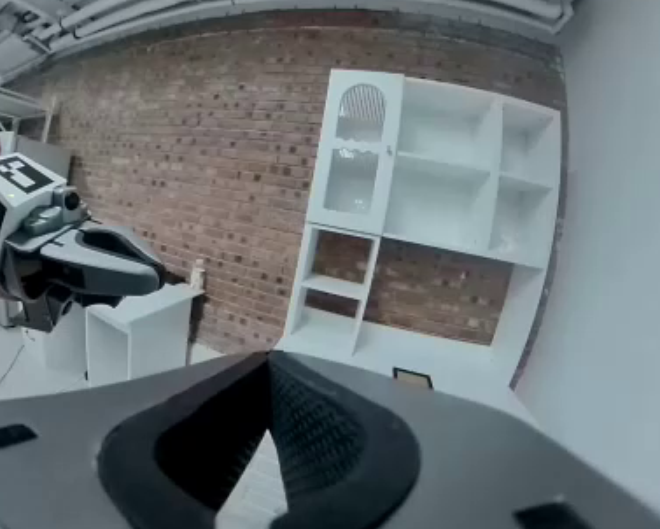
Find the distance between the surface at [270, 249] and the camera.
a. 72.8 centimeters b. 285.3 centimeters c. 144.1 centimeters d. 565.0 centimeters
c. 144.1 centimeters
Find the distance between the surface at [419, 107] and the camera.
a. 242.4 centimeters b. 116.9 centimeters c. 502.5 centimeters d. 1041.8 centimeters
b. 116.9 centimeters
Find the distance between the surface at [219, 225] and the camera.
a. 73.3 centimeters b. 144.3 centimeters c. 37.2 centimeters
b. 144.3 centimeters
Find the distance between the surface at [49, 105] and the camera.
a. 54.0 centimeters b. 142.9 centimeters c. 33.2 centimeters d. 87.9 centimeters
b. 142.9 centimeters
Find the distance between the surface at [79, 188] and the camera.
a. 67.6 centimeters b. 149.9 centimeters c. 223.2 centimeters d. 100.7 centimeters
b. 149.9 centimeters
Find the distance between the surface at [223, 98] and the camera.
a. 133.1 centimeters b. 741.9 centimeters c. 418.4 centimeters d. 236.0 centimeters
a. 133.1 centimeters
